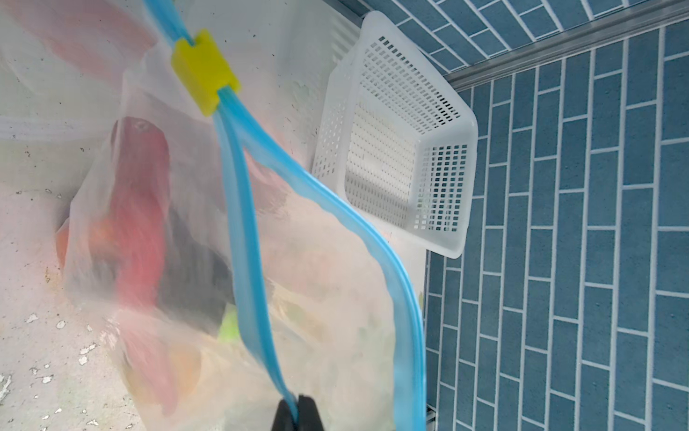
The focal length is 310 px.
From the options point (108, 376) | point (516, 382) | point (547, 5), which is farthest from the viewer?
point (516, 382)

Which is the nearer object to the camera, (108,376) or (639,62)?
(108,376)

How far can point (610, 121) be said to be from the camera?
63.6 cm

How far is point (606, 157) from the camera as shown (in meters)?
0.632

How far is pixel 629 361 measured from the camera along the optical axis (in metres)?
0.578

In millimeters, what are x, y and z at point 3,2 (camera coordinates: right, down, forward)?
(-298, -176, 239)

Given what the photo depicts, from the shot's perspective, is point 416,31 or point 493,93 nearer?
point 416,31

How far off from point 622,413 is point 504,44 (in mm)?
639

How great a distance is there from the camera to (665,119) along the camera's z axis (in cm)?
59.2

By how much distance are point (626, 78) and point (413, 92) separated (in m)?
0.353

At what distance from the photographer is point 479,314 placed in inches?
28.89

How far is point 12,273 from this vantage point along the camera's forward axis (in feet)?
0.775

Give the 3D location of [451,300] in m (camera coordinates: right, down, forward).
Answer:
(0.240, 0.189, 0.777)

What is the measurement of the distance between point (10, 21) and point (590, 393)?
91.1 centimetres

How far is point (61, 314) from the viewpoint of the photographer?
0.856 feet

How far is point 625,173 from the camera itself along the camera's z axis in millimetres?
613

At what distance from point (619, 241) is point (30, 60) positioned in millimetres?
834

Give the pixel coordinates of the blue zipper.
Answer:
[246, 234]
